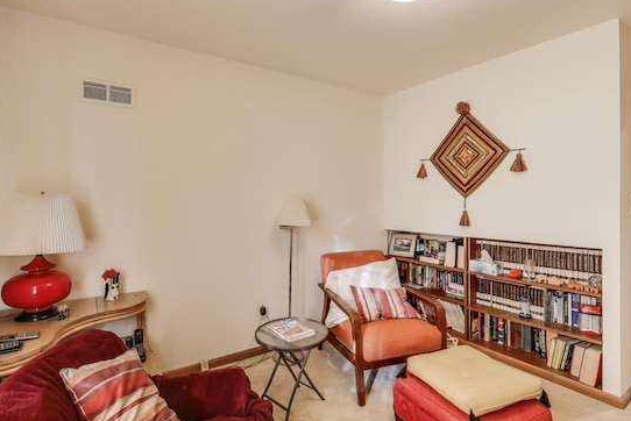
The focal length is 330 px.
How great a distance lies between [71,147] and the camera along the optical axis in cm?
209

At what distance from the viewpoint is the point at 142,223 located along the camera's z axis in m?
2.32

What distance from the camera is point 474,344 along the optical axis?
9.60ft

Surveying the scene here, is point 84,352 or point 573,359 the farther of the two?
point 573,359

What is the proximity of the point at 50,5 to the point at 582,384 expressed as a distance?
13.8 feet

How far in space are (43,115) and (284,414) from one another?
2415 millimetres

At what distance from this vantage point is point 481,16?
2.16m

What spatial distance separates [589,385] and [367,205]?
2.22m

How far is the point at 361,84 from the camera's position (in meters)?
3.32

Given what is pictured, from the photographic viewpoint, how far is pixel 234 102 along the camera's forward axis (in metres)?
2.73

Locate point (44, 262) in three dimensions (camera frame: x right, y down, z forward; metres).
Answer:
(-1.54, 0.29, 1.82)

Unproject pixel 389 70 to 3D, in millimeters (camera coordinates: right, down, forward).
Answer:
(645, -1238, 2992)

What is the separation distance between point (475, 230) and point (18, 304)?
325cm

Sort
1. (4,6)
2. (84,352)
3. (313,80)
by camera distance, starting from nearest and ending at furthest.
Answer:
(84,352), (4,6), (313,80)

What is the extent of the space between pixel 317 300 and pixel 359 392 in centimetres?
113

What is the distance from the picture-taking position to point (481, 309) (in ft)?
9.62

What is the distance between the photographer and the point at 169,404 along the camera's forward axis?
1.42 metres

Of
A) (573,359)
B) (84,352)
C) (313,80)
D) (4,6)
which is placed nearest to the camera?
(84,352)

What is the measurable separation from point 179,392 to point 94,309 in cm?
88

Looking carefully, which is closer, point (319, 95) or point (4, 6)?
point (4, 6)

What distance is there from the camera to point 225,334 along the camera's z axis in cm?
270

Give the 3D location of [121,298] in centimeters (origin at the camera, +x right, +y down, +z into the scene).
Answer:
(-130, 59, 215)
